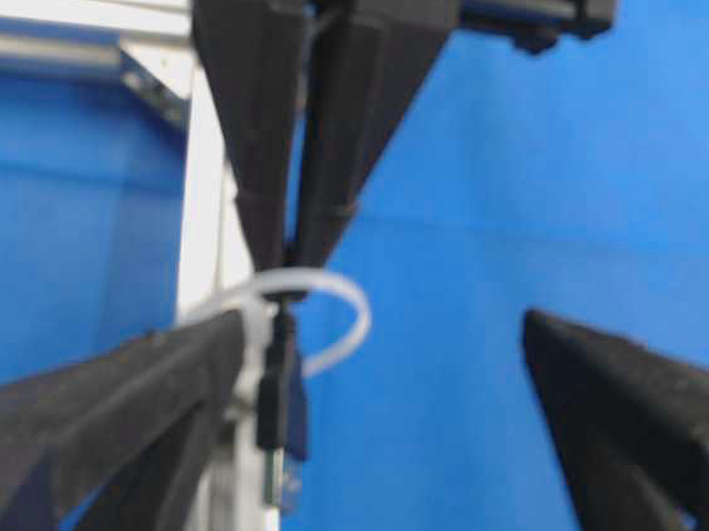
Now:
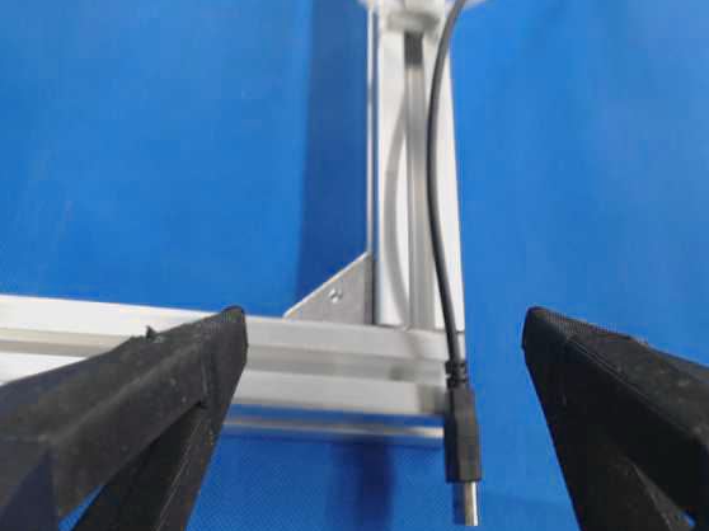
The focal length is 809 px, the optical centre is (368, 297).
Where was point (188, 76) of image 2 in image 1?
out of view
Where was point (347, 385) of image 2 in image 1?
out of view
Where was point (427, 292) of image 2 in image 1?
out of view
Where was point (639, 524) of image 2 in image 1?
on the gripper
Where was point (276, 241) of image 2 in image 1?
out of view
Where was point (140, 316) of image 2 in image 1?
out of view
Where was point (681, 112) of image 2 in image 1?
hidden
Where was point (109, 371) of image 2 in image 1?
on the gripper
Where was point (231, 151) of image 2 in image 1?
out of view
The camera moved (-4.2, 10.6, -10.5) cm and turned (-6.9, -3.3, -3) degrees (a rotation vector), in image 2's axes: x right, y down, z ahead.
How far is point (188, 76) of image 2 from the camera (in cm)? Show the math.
Match in image 1: out of view, so can't triangulate
Estimated depth: about 33.3 cm
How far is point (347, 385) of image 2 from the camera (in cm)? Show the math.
Match in image 1: out of view, so can't triangulate
Estimated depth: about 24.9 cm
